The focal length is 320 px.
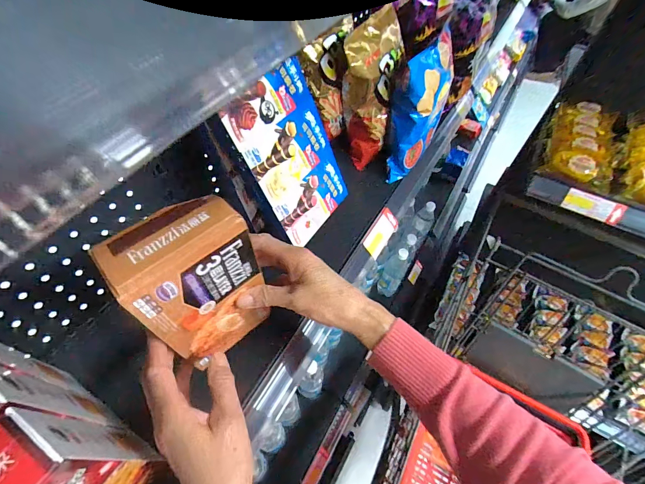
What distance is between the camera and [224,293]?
0.994ft

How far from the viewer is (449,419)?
0.28 metres

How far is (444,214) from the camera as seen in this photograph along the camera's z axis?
4.092ft

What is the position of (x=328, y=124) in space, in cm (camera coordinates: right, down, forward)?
(1.1, -21.3, 58.6)

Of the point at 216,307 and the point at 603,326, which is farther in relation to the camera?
the point at 603,326

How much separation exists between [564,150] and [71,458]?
765 mm

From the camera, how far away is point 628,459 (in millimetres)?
826

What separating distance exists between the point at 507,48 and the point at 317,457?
7.400 feet

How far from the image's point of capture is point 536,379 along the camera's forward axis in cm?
85.6

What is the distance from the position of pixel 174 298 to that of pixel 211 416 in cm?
10.3

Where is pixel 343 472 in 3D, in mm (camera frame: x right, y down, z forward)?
(70, 758, 1066)

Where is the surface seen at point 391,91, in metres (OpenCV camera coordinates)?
(0.111, -0.244, 0.525)

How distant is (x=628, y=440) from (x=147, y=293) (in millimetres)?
1178

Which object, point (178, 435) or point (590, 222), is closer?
point (178, 435)

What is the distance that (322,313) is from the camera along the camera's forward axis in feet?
1.02

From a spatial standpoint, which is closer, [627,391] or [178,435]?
[178,435]

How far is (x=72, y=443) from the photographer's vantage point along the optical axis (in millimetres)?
206

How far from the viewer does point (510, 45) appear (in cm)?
187.3

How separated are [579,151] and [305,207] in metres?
0.50

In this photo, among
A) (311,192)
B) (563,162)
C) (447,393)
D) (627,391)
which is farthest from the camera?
(627,391)

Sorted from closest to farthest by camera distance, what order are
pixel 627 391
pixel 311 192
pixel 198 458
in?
pixel 198 458 < pixel 311 192 < pixel 627 391

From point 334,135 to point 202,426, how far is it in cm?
50.5

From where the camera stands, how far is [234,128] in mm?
363
